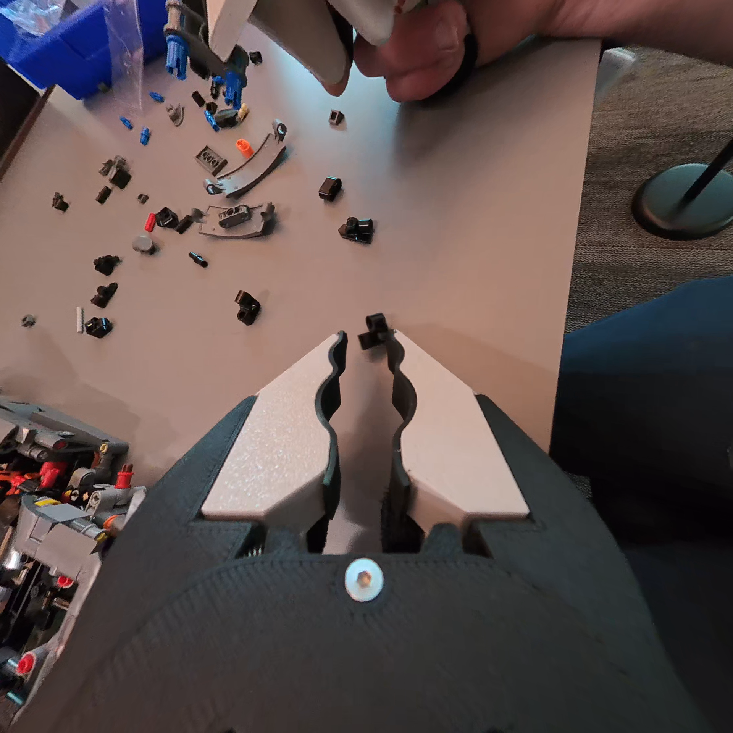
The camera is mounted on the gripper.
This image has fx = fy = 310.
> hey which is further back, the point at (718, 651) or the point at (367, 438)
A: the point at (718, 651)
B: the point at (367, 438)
A
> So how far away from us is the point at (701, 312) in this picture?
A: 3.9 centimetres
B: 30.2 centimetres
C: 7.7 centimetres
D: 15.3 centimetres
B
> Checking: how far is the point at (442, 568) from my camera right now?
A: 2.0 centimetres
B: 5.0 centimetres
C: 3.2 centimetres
B
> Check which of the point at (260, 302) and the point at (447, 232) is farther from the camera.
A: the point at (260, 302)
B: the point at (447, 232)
A
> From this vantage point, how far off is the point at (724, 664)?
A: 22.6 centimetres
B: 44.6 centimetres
A
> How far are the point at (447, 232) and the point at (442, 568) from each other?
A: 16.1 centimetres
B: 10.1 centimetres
A
